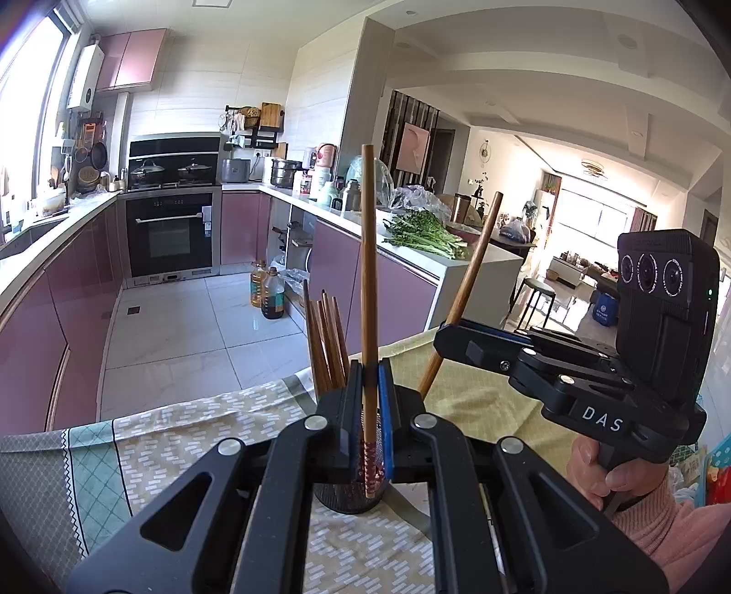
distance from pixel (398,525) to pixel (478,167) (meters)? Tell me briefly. 5.22 meters or so.
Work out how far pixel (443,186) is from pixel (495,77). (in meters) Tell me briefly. About 2.46 meters, straight-line.
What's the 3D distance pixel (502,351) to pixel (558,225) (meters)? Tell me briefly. Somewhere around 7.22 meters.
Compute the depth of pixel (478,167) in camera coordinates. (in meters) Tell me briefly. Approximately 4.37 meters.
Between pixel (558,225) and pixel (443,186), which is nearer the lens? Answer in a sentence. It's pixel (443,186).
